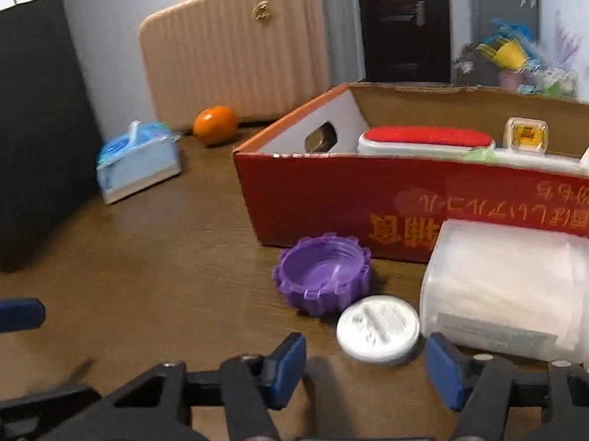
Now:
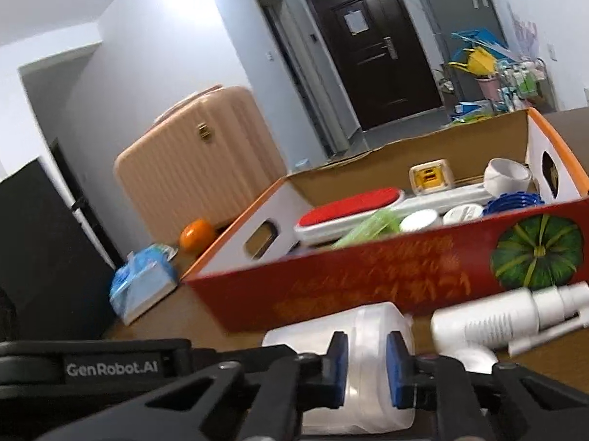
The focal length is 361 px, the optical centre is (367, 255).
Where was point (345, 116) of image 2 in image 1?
[352, 64]
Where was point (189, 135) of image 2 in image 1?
[244, 11]
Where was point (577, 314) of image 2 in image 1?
out of view
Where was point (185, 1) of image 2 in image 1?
out of view
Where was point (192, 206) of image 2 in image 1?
[216, 90]
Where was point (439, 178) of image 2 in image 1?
[538, 139]
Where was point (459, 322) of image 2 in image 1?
out of view
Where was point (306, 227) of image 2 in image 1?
[377, 142]
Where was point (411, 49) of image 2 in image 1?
[439, 21]
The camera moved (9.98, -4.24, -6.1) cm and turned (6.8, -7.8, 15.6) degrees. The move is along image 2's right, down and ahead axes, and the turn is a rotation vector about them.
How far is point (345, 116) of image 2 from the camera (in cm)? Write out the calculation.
In image 1: (352, 64)
Lens distortion: too large to triangulate
Estimated depth ≈ 435.5 cm
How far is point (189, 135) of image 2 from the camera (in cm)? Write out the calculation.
In image 1: (244, 11)
Lens distortion: too large to triangulate
Estimated depth ≈ 51.6 cm
